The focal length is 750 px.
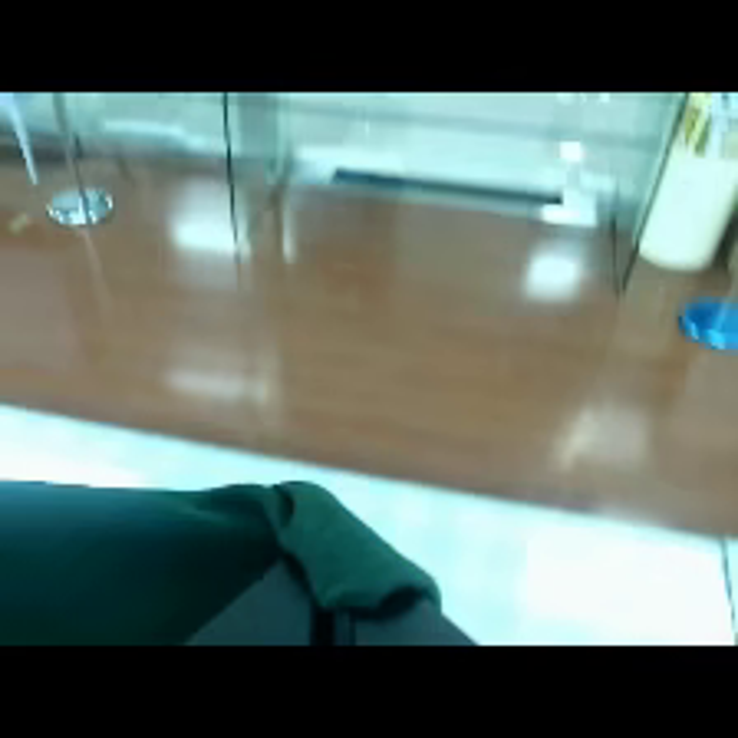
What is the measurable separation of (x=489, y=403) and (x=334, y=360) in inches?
6.66

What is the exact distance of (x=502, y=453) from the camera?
2.351 feet

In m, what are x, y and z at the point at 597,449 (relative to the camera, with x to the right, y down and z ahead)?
(0.264, 0.038, 0.720)

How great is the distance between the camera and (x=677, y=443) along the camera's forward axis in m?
0.724

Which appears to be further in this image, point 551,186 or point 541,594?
point 551,186

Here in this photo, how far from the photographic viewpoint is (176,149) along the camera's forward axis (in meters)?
1.129

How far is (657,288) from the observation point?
2.969 ft

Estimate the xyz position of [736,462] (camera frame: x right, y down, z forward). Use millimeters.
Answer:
(386, 49, 704)

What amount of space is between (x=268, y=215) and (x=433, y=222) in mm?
223

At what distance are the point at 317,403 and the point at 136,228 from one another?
41.0 centimetres

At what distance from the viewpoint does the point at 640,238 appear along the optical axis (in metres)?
0.938

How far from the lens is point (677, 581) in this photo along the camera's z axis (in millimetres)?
622

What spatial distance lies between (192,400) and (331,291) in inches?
9.28

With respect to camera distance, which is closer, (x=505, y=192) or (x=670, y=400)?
(x=670, y=400)

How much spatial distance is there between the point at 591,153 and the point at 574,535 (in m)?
0.558

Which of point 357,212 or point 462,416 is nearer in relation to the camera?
point 462,416

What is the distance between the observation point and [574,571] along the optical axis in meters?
0.629

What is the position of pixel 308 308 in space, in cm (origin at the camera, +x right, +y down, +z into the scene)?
(-1.4, -11.9, 87.8)

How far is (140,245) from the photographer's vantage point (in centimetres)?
97.2

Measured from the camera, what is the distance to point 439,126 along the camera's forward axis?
3.313 ft

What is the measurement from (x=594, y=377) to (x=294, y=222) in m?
0.448
